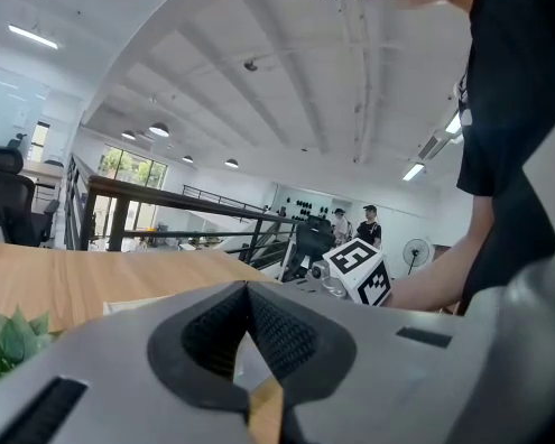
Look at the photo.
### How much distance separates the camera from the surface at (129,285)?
Approximately 1.2 feet

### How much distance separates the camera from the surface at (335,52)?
Approximately 6.2 feet

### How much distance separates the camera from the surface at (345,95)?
Approximately 9.4 feet

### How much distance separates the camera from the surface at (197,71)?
Approximately 8.8 feet

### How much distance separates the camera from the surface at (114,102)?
Approximately 10.9 feet

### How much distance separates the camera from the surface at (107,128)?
Approximately 12.1 feet

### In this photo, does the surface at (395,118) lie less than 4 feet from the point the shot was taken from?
No

